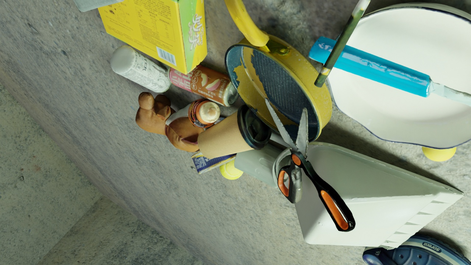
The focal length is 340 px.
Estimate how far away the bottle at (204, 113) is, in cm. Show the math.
Edge pixels: (187, 113), (220, 113)
Actual size across the line of sight ≈ 6.7 cm
Apparent size = 220 − 187 = 33 px
Depth = focal length × actual size / apparent size = 340 × 6.7 / 33 = 69.0 cm
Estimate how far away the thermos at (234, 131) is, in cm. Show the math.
Edge pixels: (204, 156), (260, 119)
Actual size across the line of sight ≈ 13.5 cm
Apparent size = √((260 − 204)² + (156 − 119)²) = 67 px
Depth = focal length × actual size / apparent size = 340 × 13.5 / 67 = 68.5 cm
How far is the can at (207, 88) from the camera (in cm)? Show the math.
Edge pixels: (167, 68), (238, 98)
Actual size across the line of sight ≈ 15.1 cm
Apparent size = √((238 − 167)² + (98 − 68)²) = 77 px
Depth = focal length × actual size / apparent size = 340 × 15.1 / 77 = 66.7 cm
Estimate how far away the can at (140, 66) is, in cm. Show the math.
Edge pixels: (112, 54), (170, 84)
Actual size across the line of sight ≈ 13.8 cm
Apparent size = √((170 − 112)² + (84 − 54)²) = 65 px
Depth = focal length × actual size / apparent size = 340 × 13.8 / 65 = 72.2 cm
